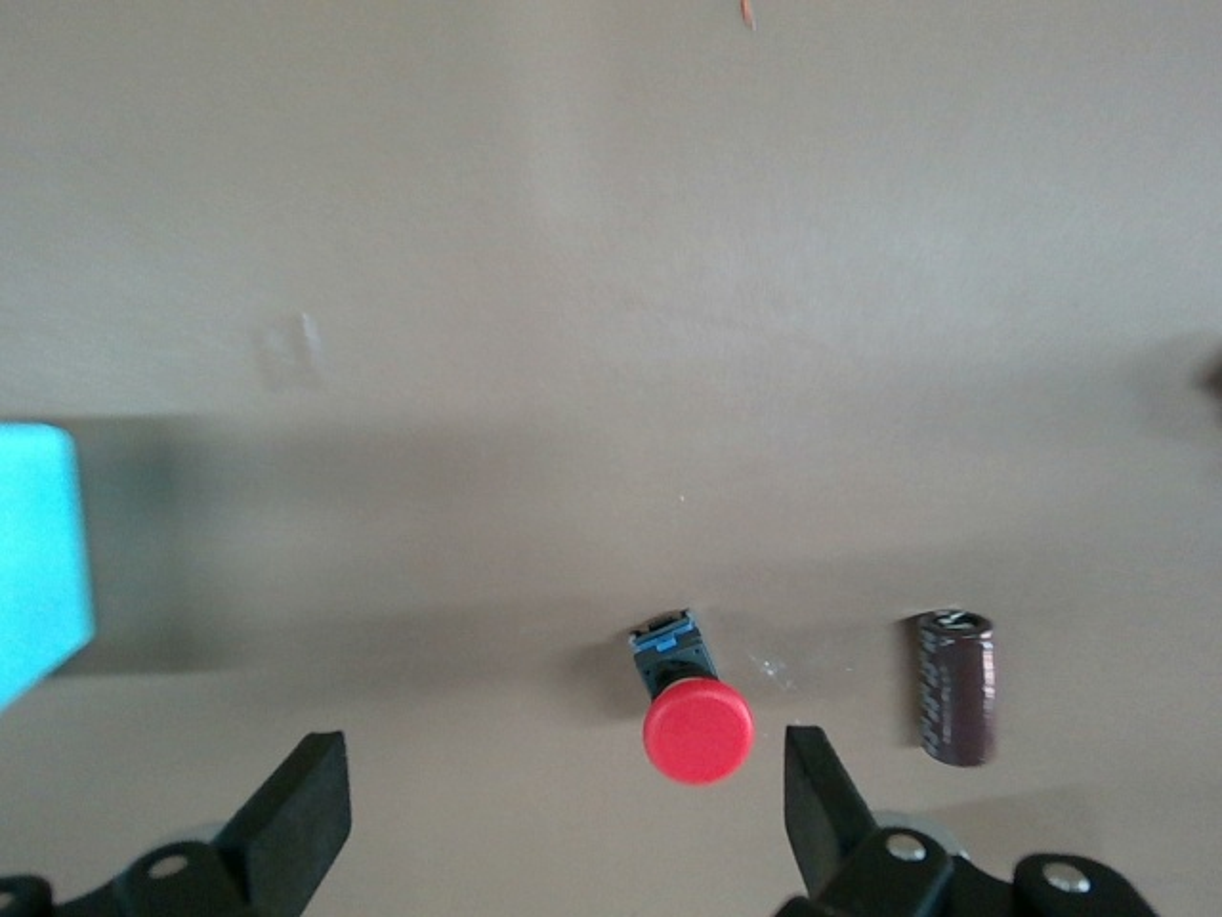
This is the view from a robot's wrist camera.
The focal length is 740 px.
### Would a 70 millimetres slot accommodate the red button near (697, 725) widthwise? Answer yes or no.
yes

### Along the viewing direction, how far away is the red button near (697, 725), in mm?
254 millimetres

